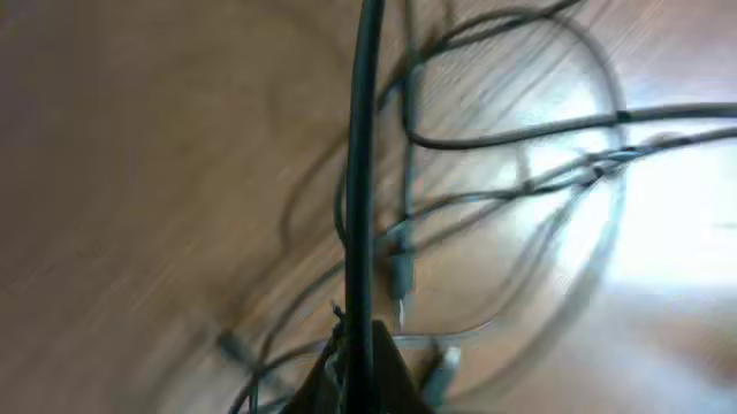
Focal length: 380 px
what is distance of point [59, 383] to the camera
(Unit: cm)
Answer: approx. 15.7 cm
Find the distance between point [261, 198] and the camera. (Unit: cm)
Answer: approx. 16.5 cm
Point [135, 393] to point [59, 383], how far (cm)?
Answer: approx. 3.0 cm
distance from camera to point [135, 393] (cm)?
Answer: approx. 16.3 cm
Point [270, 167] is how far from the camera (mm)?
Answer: approx. 165 mm
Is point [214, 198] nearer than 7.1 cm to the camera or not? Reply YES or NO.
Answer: NO
